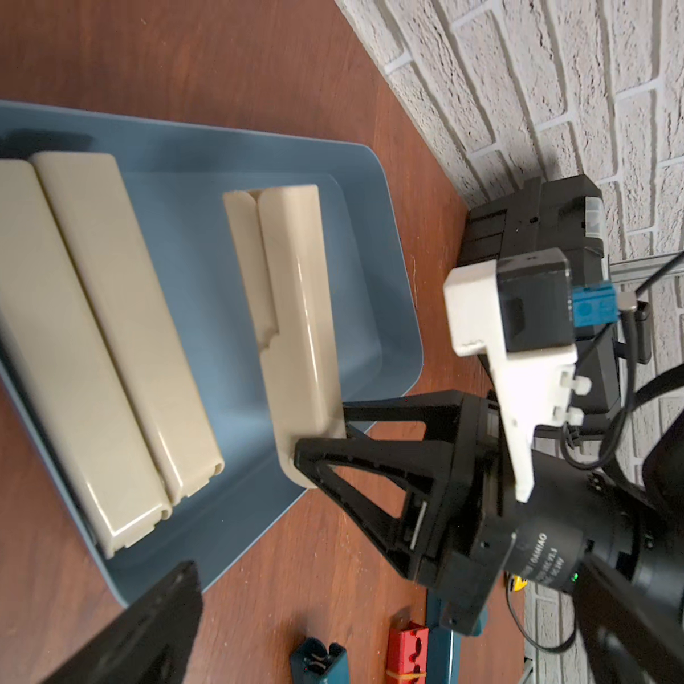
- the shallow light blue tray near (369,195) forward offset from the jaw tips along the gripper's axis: 28.9 centimetres
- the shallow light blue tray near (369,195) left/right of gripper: left
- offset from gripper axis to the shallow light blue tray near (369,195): left 2.1 centimetres; up 5.1 centimetres
